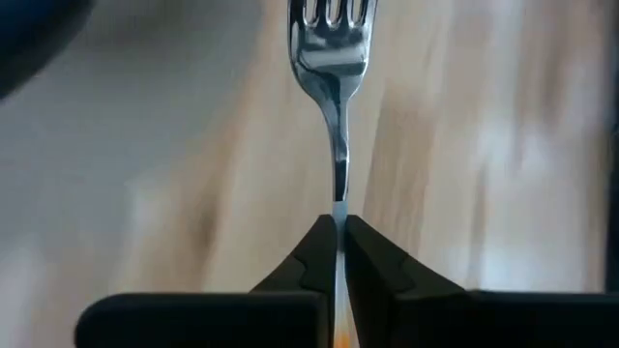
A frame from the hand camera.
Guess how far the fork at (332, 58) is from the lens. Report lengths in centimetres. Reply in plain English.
The fork at (332, 58) sits 9.2 centimetres from the camera.

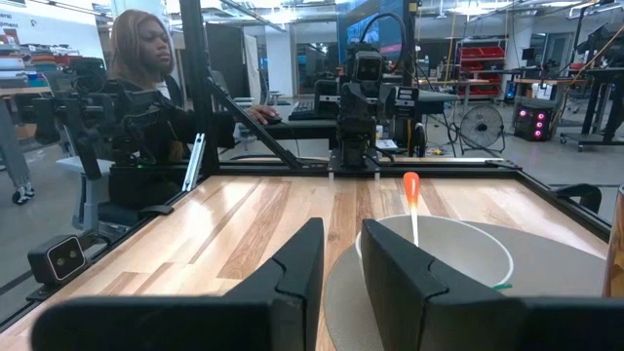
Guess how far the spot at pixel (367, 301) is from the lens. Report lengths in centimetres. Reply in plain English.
The spot at pixel (367, 301) sits 35.1 centimetres from the camera.

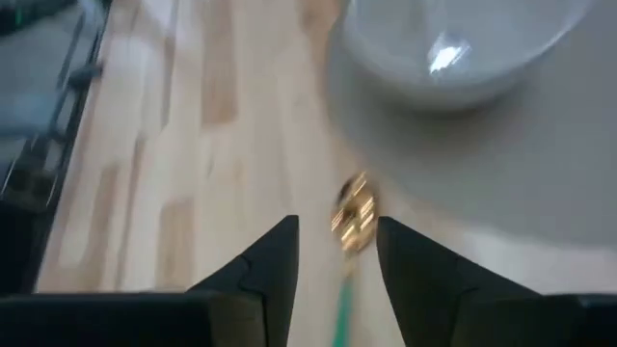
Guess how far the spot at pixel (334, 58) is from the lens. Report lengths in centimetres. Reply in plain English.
The spot at pixel (334, 58) sits 33.0 centimetres from the camera.

